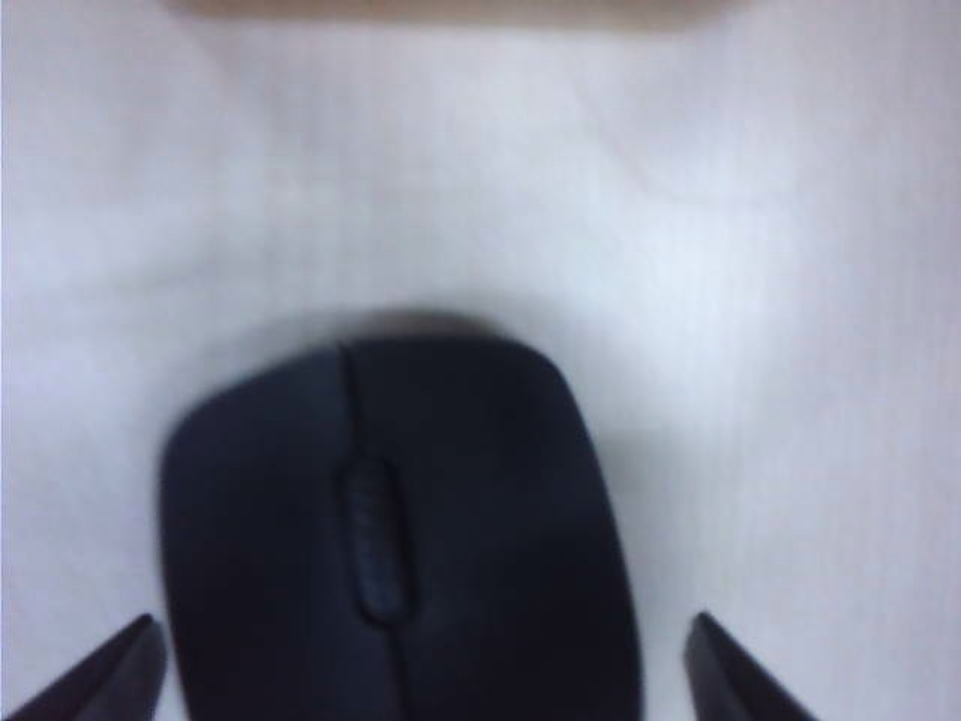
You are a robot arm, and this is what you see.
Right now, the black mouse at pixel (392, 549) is 2 cm from the gripper tips.
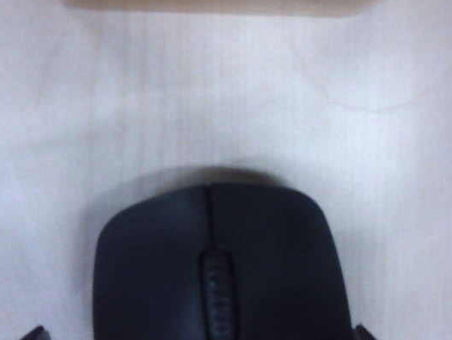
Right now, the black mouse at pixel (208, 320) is 1 cm from the gripper tips.
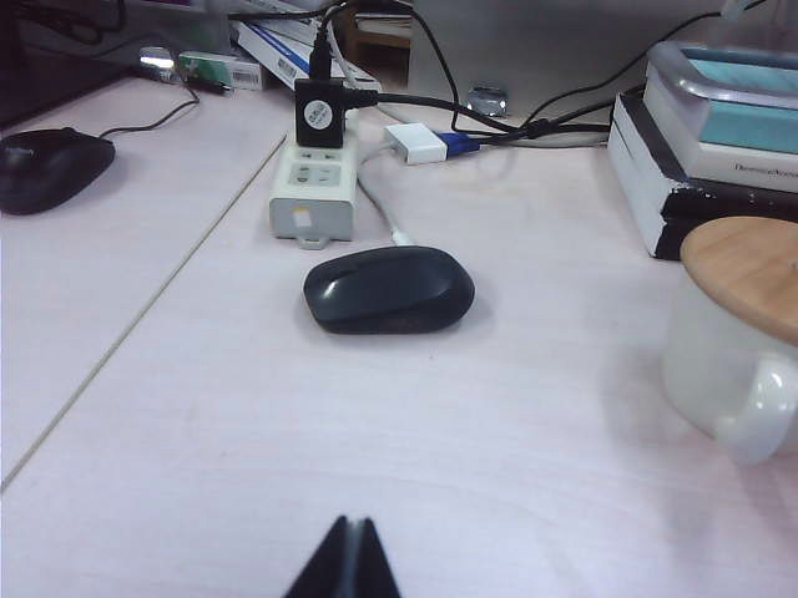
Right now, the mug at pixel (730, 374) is 21 cm from the gripper tips.
